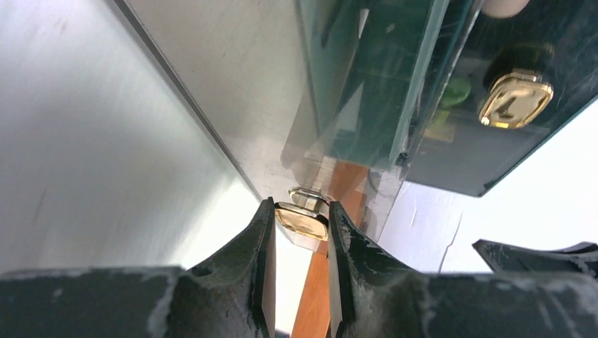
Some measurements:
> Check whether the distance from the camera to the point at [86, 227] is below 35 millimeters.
no
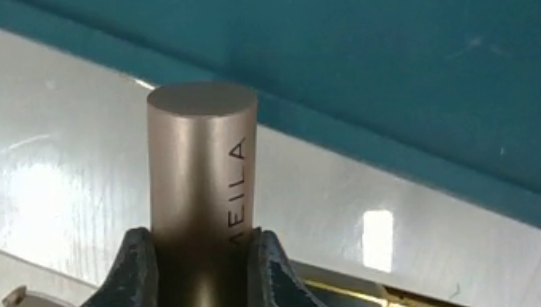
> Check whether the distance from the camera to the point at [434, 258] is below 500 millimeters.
yes
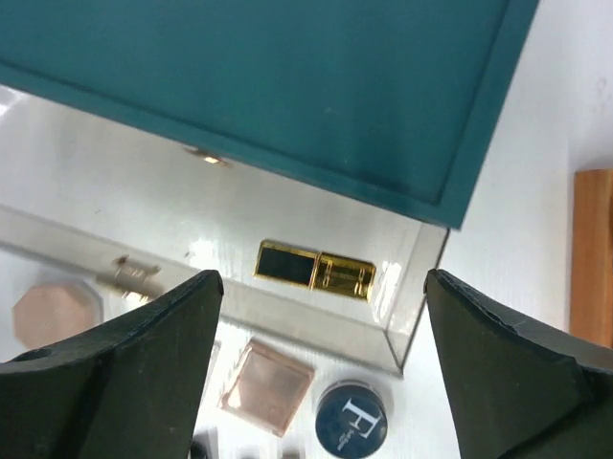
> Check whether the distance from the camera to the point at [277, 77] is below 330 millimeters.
yes
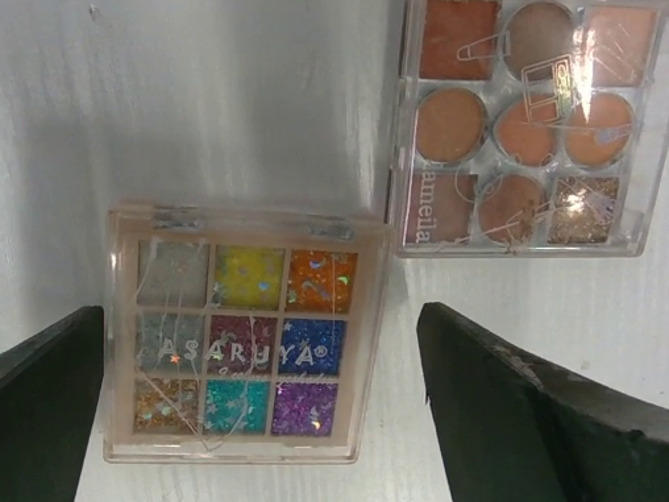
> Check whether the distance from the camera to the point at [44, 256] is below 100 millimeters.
no
